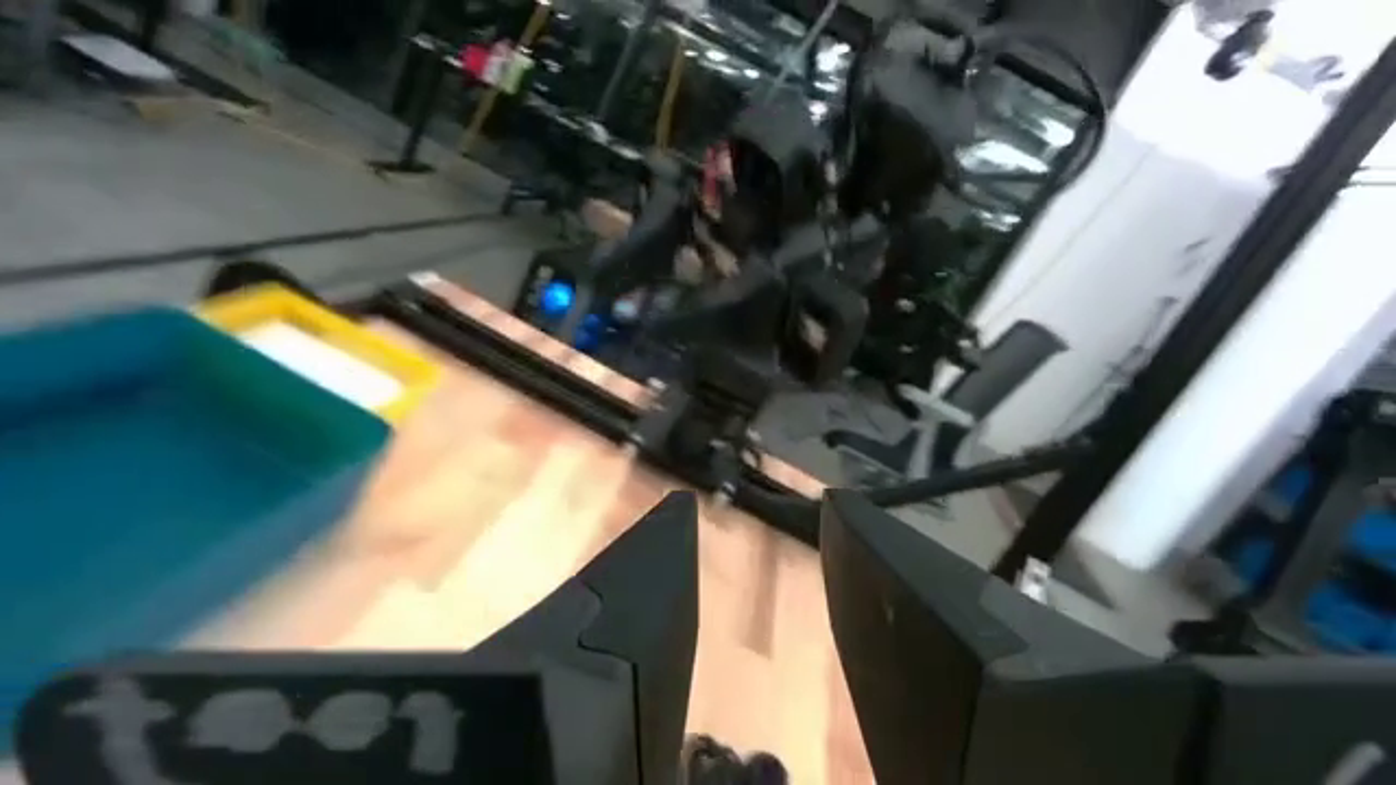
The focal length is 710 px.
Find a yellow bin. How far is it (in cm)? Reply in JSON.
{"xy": [328, 347], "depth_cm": 57.8}
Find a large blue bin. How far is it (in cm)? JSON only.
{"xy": [186, 459], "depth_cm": 45.1}
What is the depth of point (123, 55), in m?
3.396
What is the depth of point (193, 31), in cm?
461.9
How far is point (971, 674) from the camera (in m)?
0.061
